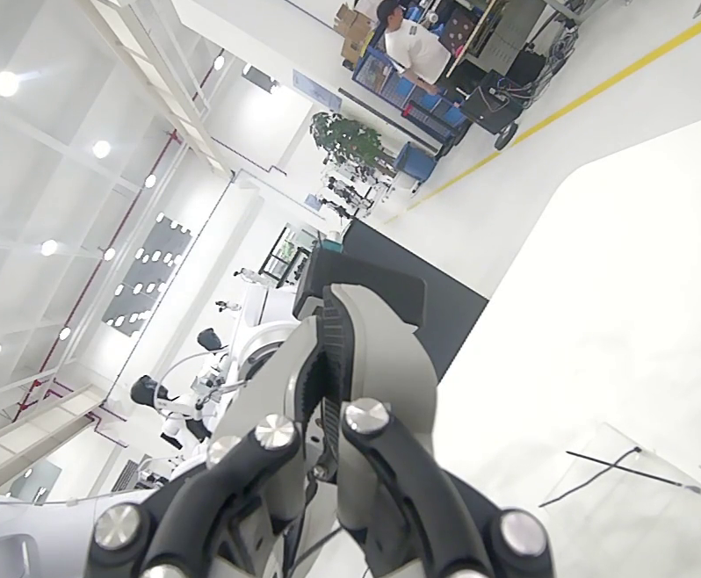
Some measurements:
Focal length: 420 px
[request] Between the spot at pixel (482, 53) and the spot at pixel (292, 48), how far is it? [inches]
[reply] The distance is about 66.2 in.
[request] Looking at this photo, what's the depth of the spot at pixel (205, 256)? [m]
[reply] 6.061 m.
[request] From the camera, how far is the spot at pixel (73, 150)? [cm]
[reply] 407.5 cm.
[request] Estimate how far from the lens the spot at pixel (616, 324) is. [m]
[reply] The camera is 0.472 m from the spot at pixel (616, 324).
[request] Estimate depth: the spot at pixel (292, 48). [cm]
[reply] The camera is 374.4 cm from the spot at pixel (292, 48).
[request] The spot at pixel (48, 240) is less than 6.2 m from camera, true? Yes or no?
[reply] yes
